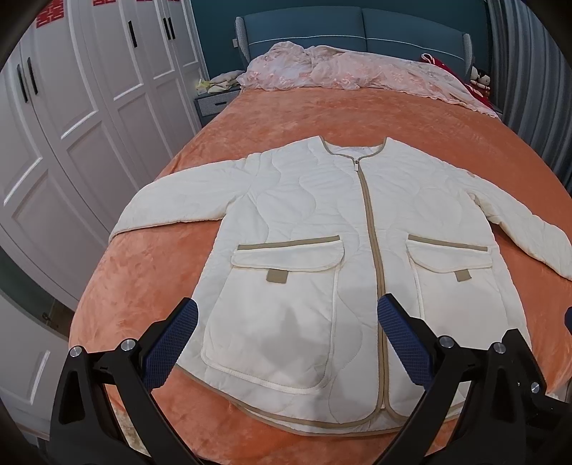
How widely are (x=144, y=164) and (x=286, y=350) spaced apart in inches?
53.72

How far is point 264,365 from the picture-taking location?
21.3 centimetres

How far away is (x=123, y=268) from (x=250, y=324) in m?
0.309

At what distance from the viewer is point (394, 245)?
0.990 ft

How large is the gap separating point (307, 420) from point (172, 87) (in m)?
1.859

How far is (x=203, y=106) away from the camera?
1538mm

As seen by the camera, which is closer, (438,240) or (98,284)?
(438,240)

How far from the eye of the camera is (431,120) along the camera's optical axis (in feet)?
2.199

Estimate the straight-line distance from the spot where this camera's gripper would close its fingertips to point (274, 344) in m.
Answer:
0.134

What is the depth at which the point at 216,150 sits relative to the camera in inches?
24.69

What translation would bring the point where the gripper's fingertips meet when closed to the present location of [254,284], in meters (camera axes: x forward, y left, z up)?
(0.157, 0.041, -0.034)

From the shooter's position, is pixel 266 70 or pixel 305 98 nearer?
pixel 305 98

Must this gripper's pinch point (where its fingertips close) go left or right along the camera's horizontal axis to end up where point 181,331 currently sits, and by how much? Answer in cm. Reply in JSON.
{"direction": "left", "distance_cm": 4.8}

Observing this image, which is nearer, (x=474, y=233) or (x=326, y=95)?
(x=474, y=233)

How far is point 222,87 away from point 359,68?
1038 mm

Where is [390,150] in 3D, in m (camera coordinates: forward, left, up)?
(0.467, -0.255, 0.199)

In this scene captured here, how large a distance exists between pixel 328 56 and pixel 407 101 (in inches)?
23.10

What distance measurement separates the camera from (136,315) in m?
0.288

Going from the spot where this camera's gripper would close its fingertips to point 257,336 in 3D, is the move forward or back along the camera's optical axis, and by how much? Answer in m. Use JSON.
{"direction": "forward", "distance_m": 0.106}

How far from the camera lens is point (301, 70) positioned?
1050 mm

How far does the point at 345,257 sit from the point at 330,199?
12.4cm

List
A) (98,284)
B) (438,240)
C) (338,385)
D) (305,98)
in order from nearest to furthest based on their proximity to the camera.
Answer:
(338,385)
(438,240)
(98,284)
(305,98)

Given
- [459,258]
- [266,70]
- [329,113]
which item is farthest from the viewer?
[266,70]

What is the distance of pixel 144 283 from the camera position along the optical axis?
332mm

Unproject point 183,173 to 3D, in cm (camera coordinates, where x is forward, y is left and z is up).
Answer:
(50.0, 25.7, 14.9)

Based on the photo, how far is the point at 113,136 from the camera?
2.740 ft

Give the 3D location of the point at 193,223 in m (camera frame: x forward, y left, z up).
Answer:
(0.418, 0.185, 0.018)
